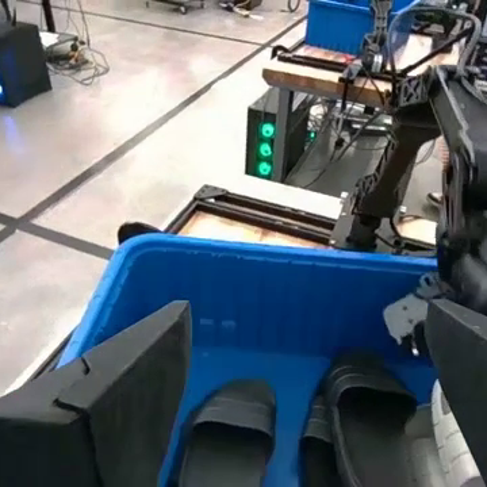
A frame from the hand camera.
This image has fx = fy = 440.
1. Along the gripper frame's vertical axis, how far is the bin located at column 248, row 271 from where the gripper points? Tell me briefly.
Shift 158 millimetres down.
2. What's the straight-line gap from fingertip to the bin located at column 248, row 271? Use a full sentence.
The straight-line distance between the gripper tips and the bin located at column 248, row 271 is 437 millimetres.
